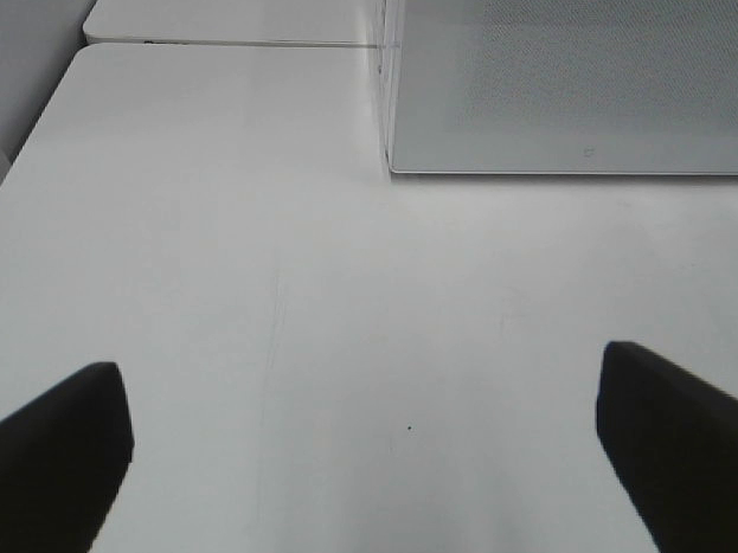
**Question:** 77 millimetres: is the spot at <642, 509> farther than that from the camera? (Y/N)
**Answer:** Y.

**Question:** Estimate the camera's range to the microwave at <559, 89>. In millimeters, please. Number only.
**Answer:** 390

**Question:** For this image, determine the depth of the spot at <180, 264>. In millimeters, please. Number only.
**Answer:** 409

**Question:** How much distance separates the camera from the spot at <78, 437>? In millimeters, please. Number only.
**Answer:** 102

